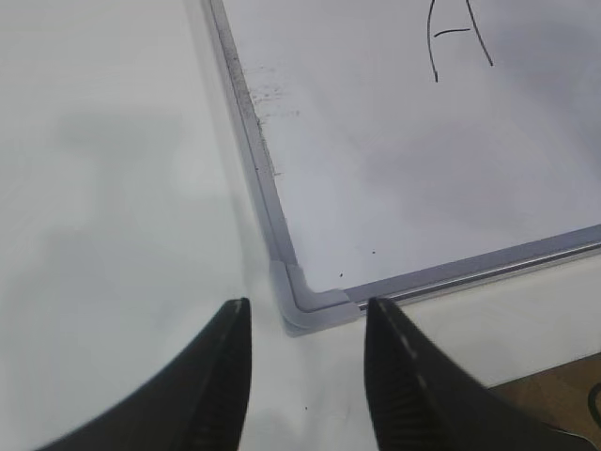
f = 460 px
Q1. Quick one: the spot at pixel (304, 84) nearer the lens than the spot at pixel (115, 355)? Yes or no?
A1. no

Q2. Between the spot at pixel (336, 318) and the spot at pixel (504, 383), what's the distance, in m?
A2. Looks like 0.106 m.

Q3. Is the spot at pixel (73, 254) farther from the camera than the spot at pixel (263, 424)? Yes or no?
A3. yes

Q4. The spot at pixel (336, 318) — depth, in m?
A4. Approximately 0.283 m.

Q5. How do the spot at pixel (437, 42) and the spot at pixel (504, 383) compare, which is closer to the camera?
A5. The spot at pixel (504, 383).

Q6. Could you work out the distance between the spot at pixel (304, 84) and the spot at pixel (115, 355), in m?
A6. It's about 0.239 m.

